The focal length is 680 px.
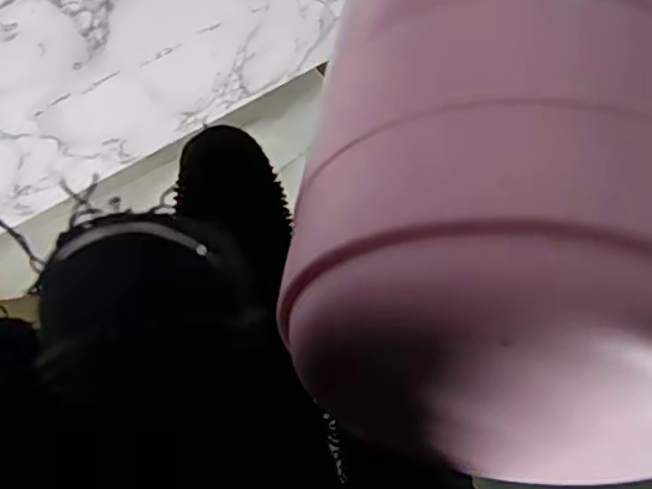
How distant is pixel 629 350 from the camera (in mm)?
82

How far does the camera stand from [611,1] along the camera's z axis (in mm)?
97

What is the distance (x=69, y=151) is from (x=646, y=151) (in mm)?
385

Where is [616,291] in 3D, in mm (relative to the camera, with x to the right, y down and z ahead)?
(33, 5, 79)

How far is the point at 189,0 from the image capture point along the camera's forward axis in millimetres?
346

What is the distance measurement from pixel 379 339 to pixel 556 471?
3.7 cm

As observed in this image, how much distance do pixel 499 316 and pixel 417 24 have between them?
0.148ft

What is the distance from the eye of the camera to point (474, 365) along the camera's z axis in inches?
3.45

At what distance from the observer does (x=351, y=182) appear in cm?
9.1

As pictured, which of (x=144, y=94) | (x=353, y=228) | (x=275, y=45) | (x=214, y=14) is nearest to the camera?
(x=353, y=228)

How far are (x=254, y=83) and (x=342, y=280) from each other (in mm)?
455

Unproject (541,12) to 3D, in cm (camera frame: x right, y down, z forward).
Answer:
(3.0, -3.2, 9.5)

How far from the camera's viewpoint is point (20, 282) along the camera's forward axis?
575 millimetres

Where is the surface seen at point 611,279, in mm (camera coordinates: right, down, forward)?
(32, 4, 79)

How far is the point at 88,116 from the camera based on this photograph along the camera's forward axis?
385 millimetres

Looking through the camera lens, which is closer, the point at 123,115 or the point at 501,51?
the point at 501,51

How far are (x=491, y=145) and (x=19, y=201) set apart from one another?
40.8 centimetres

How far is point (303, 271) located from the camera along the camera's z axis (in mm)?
91

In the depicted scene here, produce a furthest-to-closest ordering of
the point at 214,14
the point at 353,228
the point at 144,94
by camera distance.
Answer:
1. the point at 144,94
2. the point at 214,14
3. the point at 353,228

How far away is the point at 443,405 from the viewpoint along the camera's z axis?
3.75 inches

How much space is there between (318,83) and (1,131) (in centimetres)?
46.2

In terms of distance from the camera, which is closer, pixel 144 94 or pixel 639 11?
pixel 639 11

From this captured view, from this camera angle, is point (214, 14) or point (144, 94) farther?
point (144, 94)
